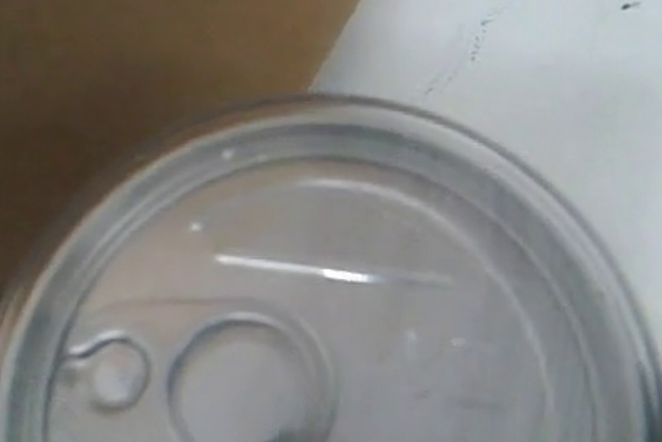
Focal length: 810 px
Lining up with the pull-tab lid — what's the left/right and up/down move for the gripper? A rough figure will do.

Left: 1 millimeter, then up: 22 millimeters.

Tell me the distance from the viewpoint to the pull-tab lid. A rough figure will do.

88 millimeters.

